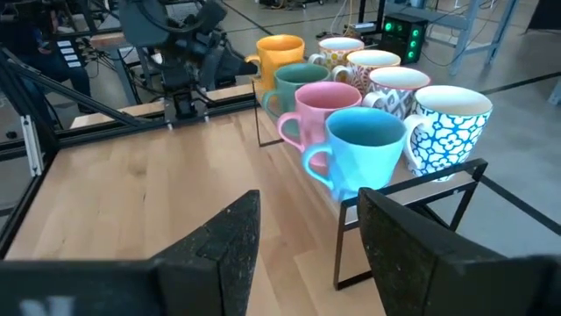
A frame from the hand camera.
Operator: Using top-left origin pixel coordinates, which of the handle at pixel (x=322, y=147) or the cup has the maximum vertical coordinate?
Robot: the handle
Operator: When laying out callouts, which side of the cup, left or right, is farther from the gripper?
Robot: right
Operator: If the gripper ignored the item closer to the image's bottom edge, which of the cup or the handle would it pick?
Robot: the cup
